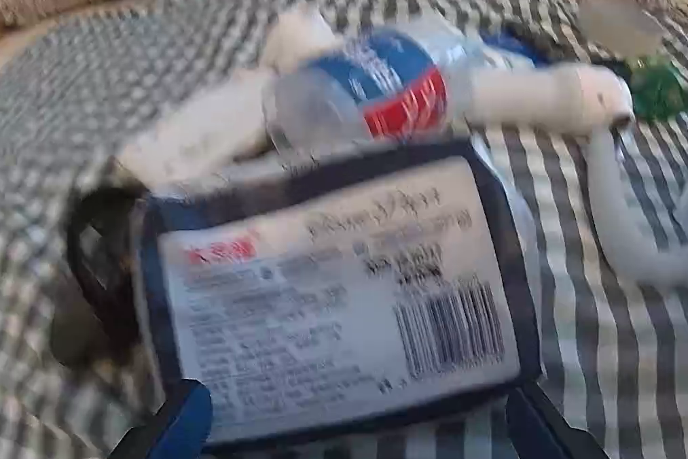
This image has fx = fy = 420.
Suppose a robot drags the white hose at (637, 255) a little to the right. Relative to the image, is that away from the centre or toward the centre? Away from the centre
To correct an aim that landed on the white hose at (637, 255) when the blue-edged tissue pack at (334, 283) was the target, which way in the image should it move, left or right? Left
